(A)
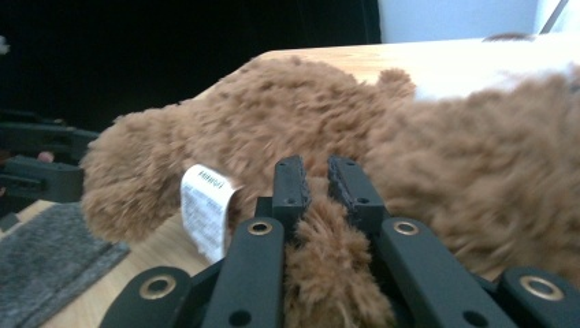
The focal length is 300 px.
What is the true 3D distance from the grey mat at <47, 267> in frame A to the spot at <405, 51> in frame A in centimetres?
That's roughly 49.0 centimetres.

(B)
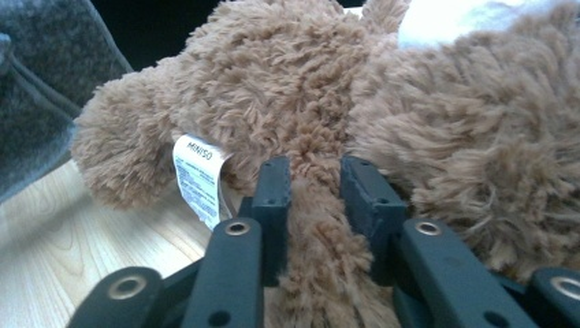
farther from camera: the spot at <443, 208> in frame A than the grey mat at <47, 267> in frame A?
Nope

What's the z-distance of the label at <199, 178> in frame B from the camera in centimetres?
The depth is 15.4 centimetres.

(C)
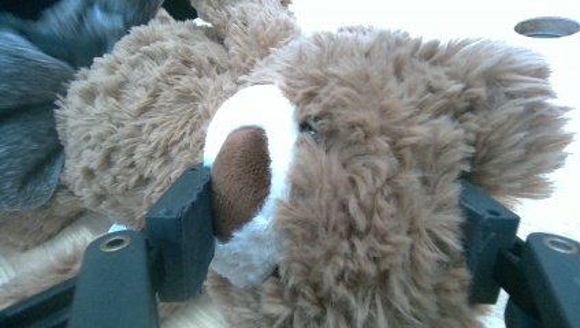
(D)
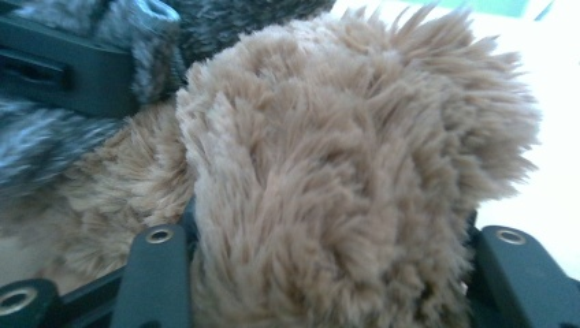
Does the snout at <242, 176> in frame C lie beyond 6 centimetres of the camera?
Yep

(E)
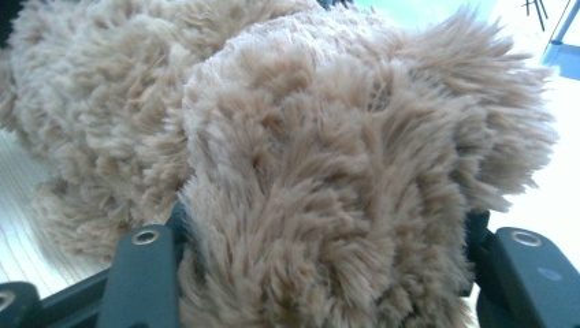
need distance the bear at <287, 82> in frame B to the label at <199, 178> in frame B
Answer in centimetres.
About 6.6 centimetres, straight-line.

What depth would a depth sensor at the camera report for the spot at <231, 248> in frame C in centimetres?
8.5 centimetres from the camera.

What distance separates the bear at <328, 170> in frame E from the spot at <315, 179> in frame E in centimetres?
That's roughly 0.4 centimetres.

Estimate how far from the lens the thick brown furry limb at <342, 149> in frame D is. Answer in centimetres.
I'd estimate 7.0 centimetres.

